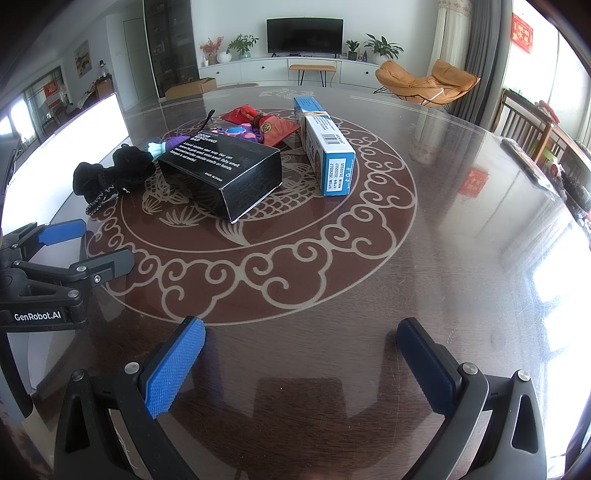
depth of pixel <221, 156>
Tell me briefly.
It's about 15.2 centimeters away.
Let me check the distance from pixel <189, 85> to pixel <442, 399>. Tell me briefly.
It's about 314.5 centimeters.
Figure out whether pixel <442, 399> or pixel <424, 298> is nearer the camera. Tell me briefly.
Pixel <442, 399> is closest.
Pixel <159, 355> is it farther from camera than pixel <189, 85>?
No.
From the viewpoint of this shot, is pixel <350, 151> under 10 centimeters away?
No.
Quick one: depth of pixel <376, 166>? Tell me briefly.
20.6 centimeters, roughly.
